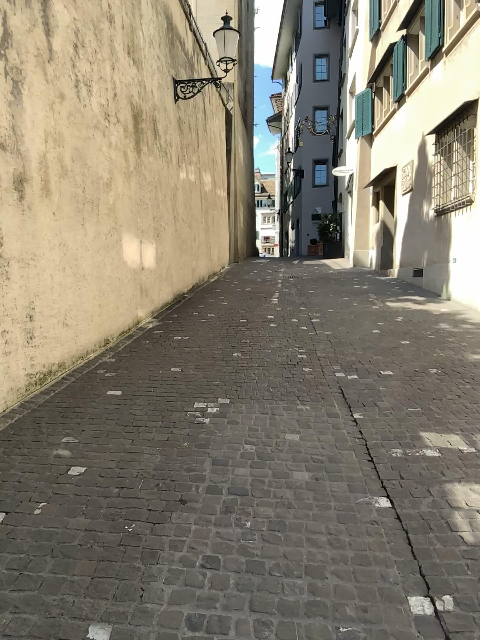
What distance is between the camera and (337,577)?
220 centimetres

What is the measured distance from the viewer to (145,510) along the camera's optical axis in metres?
2.65

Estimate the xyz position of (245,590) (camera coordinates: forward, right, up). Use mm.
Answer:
(2104, 16, -1071)

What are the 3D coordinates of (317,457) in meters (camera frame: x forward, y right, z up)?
(3.31, 0.47, -0.87)

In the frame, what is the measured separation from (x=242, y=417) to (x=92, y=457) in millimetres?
1186

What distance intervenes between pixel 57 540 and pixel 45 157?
334cm

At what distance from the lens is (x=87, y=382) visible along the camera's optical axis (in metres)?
4.64

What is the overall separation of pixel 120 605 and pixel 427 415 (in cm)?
273

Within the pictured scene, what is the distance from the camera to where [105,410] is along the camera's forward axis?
13.0 feet

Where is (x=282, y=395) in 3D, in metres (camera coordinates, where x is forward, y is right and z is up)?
(4.46, 0.35, -0.64)

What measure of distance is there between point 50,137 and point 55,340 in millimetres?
1781

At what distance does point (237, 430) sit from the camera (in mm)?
3709

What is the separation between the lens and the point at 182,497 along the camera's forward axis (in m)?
2.79

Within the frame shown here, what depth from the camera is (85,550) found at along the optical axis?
7.54 feet

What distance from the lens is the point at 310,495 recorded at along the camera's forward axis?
113 inches

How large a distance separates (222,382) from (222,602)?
2.78 metres

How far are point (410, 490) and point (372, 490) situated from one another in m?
0.20

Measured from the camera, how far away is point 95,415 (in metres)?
3.86
